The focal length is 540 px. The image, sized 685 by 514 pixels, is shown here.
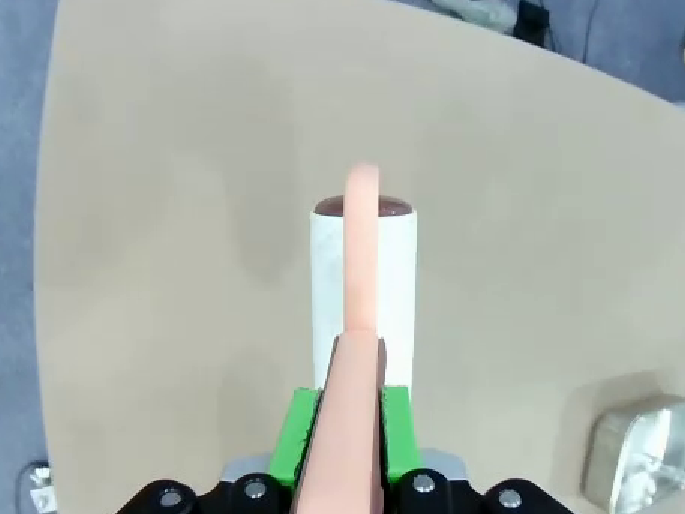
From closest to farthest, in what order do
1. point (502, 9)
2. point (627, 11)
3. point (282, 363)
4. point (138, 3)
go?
point (138, 3), point (282, 363), point (502, 9), point (627, 11)

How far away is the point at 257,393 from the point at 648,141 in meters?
0.50

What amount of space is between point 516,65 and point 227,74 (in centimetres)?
25.9

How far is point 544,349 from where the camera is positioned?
488 millimetres

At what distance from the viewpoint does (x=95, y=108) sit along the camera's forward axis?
0.31 meters

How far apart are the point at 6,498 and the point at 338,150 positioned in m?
1.16

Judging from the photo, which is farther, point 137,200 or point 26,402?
point 26,402

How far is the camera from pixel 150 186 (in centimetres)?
33.3

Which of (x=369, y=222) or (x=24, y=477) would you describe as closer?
(x=369, y=222)

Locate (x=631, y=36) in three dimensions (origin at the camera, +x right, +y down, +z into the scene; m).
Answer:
(1.138, -0.877, 1.818)

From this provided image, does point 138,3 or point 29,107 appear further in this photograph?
point 29,107

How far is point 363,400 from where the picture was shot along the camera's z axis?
0.14m

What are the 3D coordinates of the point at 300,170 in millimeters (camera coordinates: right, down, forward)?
(-29, -61, 375)

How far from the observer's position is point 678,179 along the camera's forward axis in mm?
574

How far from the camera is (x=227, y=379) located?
363 millimetres

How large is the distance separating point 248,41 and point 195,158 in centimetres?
9.0

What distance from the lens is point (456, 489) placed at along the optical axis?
4.27 inches

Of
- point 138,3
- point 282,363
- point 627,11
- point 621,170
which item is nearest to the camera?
point 138,3

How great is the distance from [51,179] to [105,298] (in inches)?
3.32

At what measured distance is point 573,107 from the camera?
0.48 m

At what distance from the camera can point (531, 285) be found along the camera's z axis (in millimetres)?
474

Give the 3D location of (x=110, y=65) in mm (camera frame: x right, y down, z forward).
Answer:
(-149, -124, 314)

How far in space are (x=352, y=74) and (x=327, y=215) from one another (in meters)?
0.22
